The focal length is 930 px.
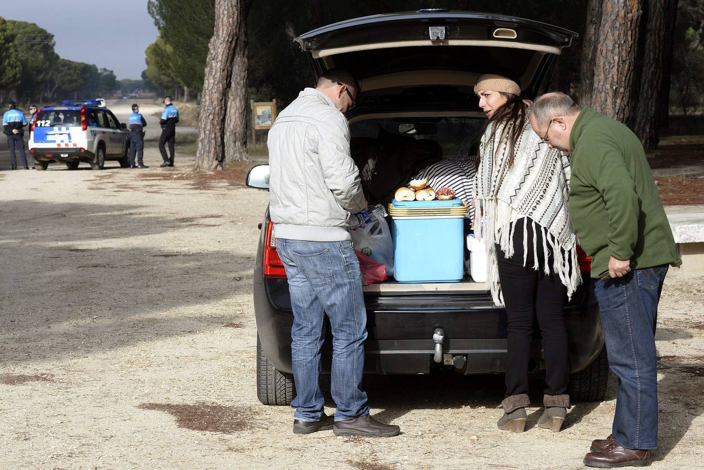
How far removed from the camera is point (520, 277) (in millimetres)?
4332

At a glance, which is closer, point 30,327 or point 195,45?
point 30,327

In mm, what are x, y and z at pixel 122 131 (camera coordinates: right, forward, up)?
(-6552, 26562, 2947)

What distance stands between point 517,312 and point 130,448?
6.30 ft

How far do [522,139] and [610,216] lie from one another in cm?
77

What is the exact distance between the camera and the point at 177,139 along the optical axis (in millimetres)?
43812

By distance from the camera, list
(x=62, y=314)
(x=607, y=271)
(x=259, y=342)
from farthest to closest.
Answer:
(x=62, y=314)
(x=259, y=342)
(x=607, y=271)

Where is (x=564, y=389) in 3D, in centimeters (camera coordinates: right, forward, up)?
(102, 446, -74)

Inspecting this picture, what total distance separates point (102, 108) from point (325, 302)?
76.6 feet

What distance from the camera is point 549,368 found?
4.43m

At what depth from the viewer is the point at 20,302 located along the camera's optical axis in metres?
8.03

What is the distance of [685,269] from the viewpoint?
352 inches

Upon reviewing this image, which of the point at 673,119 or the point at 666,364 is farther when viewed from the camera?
the point at 673,119

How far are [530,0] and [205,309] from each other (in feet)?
86.8

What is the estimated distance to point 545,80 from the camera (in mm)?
5438

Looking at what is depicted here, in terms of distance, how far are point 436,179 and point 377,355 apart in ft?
4.30

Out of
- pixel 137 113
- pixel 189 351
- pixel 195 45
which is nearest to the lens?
pixel 189 351

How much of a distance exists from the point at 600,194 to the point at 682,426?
1.48 m

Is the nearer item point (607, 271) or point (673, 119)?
point (607, 271)

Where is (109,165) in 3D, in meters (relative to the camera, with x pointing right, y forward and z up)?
(-7.69, 29.44, 2.21)

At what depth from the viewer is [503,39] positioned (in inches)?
177

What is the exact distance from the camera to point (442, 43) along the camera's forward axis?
4477 millimetres

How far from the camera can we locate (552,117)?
400cm
